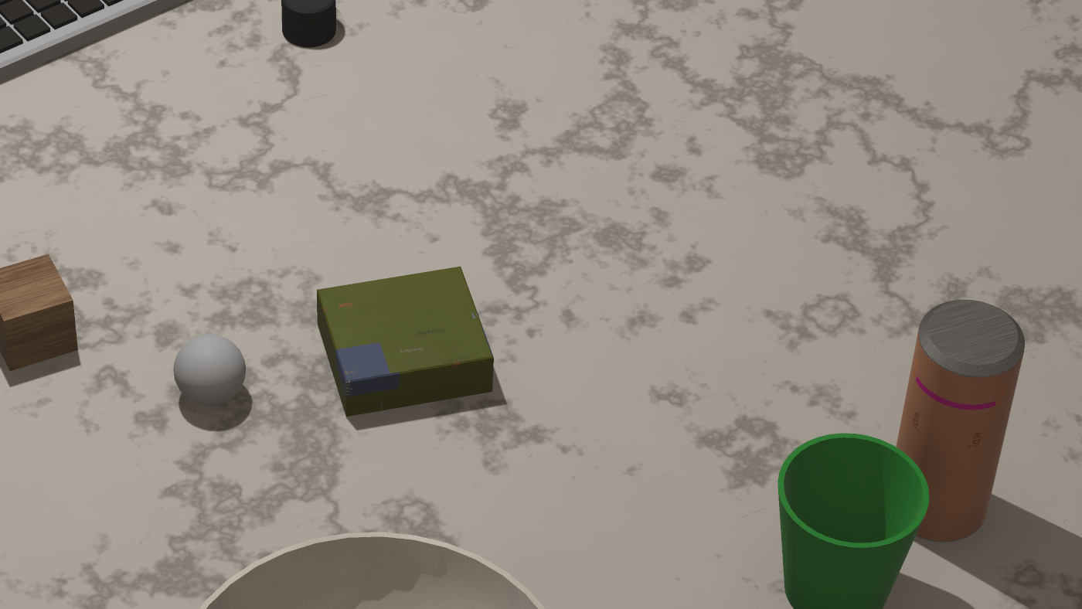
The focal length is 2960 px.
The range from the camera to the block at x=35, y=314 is 1.6 m.
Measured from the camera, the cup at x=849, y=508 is 1.5 m away.
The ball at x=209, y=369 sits 1.6 m from the camera.
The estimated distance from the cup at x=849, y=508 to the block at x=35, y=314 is 0.4 m.
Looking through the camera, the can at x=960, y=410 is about 1.5 m away.
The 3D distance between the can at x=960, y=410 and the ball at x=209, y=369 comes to 0.4 m.
